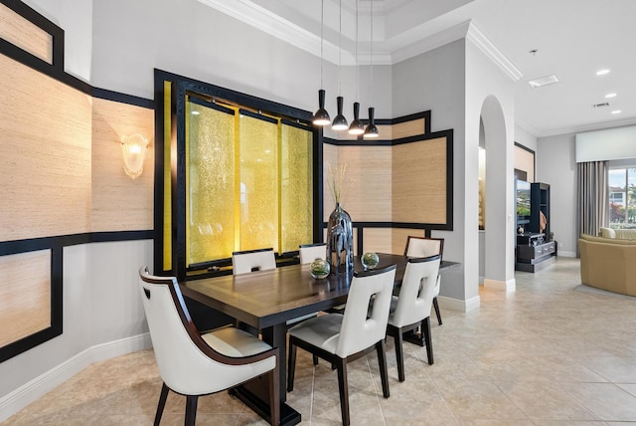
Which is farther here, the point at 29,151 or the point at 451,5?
the point at 451,5

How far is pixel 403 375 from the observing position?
2.47 metres

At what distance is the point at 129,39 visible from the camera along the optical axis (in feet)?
9.58

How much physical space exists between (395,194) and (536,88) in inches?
143

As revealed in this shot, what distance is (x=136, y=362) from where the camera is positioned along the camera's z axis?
2.77 meters

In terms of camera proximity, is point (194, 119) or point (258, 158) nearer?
point (194, 119)

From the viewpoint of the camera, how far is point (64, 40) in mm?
2480

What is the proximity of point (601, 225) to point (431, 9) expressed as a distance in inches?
306

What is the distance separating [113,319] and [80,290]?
0.40 m

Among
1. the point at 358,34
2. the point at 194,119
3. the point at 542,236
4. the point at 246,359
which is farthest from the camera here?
the point at 542,236

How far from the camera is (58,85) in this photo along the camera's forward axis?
2406 millimetres

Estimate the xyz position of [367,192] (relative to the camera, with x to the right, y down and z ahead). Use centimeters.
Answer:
(74, -31, 500)

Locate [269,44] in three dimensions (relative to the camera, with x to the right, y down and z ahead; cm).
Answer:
(-59, -208, 407)

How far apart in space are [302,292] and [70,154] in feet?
6.80

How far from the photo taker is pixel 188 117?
315 centimetres

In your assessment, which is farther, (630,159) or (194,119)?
(630,159)

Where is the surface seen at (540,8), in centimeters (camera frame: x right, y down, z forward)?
(252, -232, 374)

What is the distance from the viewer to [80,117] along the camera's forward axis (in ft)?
8.57

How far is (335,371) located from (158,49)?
10.7 ft

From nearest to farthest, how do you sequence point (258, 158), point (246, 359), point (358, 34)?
point (246, 359) < point (258, 158) < point (358, 34)

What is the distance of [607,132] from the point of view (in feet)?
27.1

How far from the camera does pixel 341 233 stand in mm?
2750

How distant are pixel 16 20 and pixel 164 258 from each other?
1.99 meters
